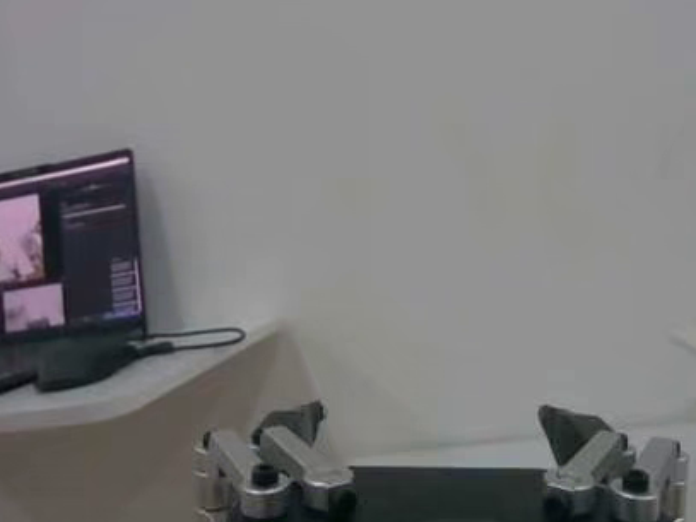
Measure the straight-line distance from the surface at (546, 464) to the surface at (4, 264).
Around 795 mm.

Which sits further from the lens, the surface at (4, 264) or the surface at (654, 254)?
The surface at (4, 264).

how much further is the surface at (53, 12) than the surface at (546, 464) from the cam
Around 252 mm.

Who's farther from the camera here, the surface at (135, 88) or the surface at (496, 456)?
The surface at (135, 88).

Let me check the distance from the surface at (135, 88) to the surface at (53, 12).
Around 170 mm.

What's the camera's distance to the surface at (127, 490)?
Around 889 mm.

